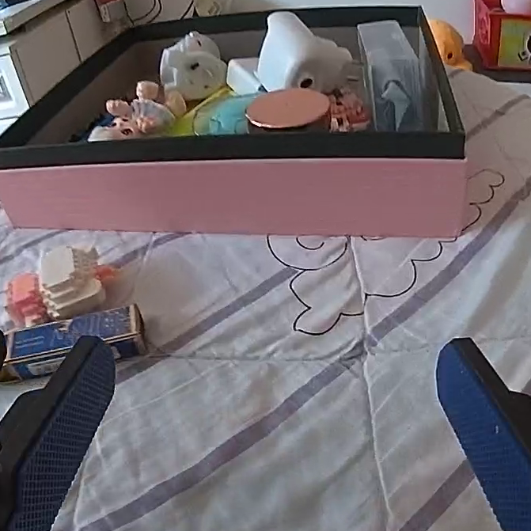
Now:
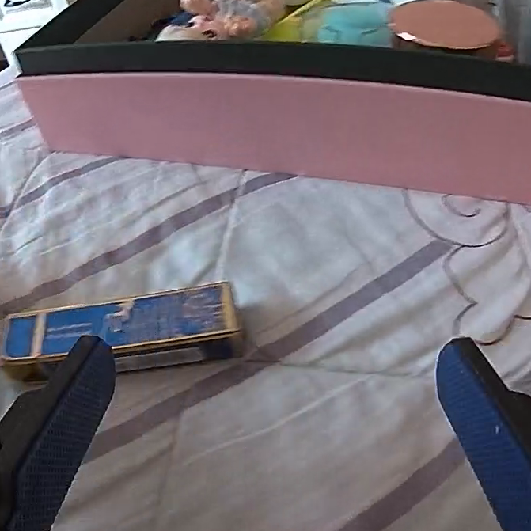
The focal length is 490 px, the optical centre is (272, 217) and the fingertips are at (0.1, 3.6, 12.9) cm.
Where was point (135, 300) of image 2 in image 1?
[72, 320]
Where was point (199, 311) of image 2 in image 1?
[114, 323]
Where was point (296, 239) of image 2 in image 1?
[186, 275]
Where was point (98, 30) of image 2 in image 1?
[46, 131]
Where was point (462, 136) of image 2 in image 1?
[300, 190]
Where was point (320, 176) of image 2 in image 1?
[207, 232]
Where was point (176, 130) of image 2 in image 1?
[105, 207]
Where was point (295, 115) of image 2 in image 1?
[182, 189]
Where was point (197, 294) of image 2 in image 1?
[113, 313]
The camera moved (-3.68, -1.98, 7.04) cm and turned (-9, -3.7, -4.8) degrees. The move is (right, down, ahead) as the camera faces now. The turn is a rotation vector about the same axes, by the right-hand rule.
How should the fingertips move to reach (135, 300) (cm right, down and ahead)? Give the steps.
Same point in image 1: (72, 320)
Lens distortion: too large to triangulate
Depth ~ 14.9 cm
Right of the camera ~ -4.3 cm
Down from the camera ~ 2.6 cm
Offset = (right, down, depth) - fingertips = (-4.3, 2.6, 14.9) - (0.1, 3.6, 12.9) = (-4.4, -1.0, 2.0) cm
If I closed now, would that point be between the fingertips? no
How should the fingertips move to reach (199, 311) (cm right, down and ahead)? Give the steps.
Same point in image 1: (114, 323)
Lens distortion: small
Without the rotation = (114, 323) rotated by (9, 3.7, 4.8) degrees = (146, 232)
Shift in y = 232 - 311 = -79 px
Pixels from centre = 232 - 217 = 15 px
Depth = (focal length * move down - pixels from centre * move ahead) / shift = (490 * (-1.98) - 15 * 7.04) / (-79) = (-970.2 - 105.6) / (-79) = -1075.8 / (-79) = 13.6 cm
Right of the camera = (x - centre x) * depth / focal length = (199 - 272) * 13.6 / 490 = -2.0 cm
Down from the camera = (y - centre y) * depth / focal length = (311 - 217) * 13.6 / 490 = 2.6 cm
Offset = (right, down, depth) - fingertips = (-2.0, 2.6, 13.6) - (0.1, 3.6, 12.9) = (-2.1, -1.0, 0.7) cm
If I closed now, would that point be between the fingertips? maybe
